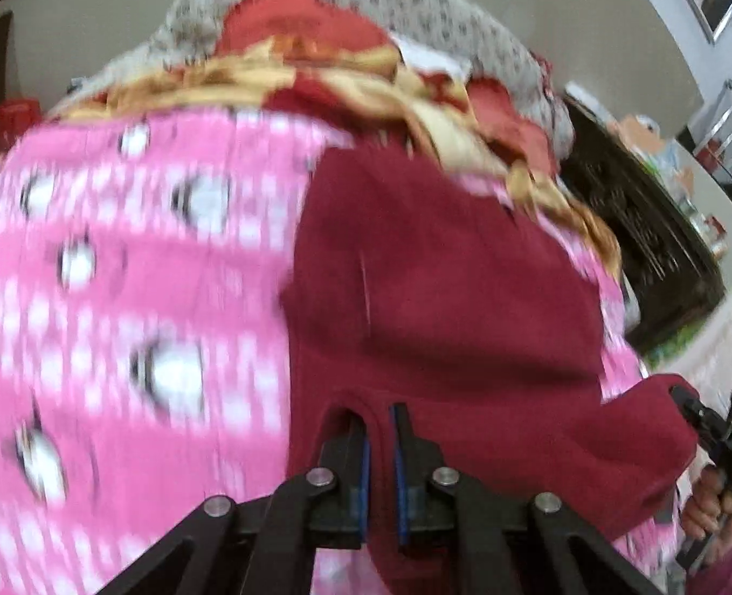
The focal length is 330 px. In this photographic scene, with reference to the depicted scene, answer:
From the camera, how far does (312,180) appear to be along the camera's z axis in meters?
0.262

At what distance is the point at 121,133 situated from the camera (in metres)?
0.227

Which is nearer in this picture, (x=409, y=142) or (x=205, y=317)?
(x=205, y=317)

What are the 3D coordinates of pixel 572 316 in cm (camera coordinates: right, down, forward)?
(23.6, 1.7, 32.5)

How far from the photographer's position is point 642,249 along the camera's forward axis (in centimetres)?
86.2

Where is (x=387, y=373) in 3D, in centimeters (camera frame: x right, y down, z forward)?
(1.5, 5.4, 23.1)

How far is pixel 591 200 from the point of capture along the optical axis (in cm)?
105.4

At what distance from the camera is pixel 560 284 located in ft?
1.096

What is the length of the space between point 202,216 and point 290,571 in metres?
0.258

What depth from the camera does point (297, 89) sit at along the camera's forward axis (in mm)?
314

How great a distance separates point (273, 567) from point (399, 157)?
1.061ft

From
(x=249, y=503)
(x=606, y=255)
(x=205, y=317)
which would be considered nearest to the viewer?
(x=249, y=503)

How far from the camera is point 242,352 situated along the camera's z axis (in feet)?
0.695

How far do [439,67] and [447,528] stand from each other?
3.001 ft

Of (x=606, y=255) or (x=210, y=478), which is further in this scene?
(x=606, y=255)

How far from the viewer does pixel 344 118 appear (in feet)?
1.097

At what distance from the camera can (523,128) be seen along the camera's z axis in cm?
82.2

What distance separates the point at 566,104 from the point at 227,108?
1480 mm

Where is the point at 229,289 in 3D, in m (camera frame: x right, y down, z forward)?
(-0.101, -0.007, 0.231)

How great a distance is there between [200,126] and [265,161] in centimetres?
8.2

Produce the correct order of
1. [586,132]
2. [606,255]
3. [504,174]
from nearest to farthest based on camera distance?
[504,174] < [606,255] < [586,132]

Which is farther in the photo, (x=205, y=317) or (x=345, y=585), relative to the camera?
(x=205, y=317)

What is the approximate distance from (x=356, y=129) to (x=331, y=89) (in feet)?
0.259
